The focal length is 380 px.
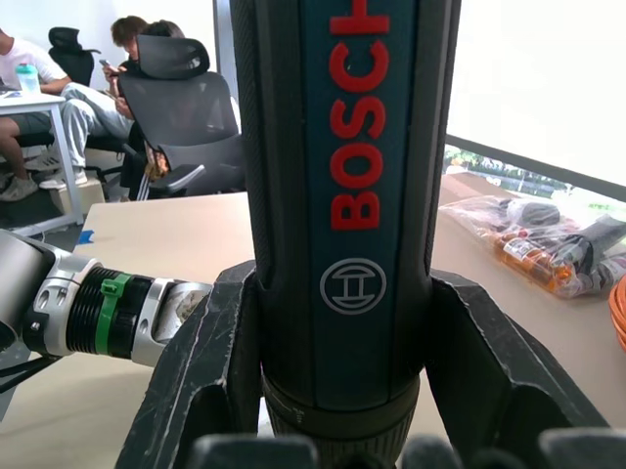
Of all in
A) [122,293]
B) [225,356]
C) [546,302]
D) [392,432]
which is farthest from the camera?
[546,302]

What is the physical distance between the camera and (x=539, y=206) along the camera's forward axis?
584 mm

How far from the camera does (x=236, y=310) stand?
0.223 feet

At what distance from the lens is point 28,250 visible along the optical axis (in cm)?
25.5

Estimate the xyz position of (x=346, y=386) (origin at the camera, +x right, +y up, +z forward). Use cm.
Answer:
(0.7, -3.1, 7.6)

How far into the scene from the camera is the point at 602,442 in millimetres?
47

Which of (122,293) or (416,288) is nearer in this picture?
(416,288)

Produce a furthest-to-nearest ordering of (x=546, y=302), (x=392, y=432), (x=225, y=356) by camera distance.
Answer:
(x=546, y=302), (x=392, y=432), (x=225, y=356)

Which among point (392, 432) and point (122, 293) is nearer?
point (392, 432)

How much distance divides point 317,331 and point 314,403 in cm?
1.8

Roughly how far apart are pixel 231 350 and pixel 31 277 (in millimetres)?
260

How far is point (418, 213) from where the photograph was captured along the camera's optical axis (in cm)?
6.5

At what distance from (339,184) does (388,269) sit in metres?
0.018

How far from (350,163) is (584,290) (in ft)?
1.671

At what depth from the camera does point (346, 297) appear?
0.068 metres

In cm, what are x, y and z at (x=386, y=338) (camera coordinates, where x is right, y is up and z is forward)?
(1.4, -2.0, 7.3)

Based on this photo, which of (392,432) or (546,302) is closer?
(392,432)

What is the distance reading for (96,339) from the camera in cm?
25.4

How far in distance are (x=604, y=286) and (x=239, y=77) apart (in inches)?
21.44

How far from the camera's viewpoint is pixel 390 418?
0.081 m

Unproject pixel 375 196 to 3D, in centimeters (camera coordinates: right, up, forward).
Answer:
(1.0, 0.6, 6.2)

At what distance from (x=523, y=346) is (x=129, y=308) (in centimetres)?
25.3

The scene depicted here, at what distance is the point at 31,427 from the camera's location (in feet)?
0.922
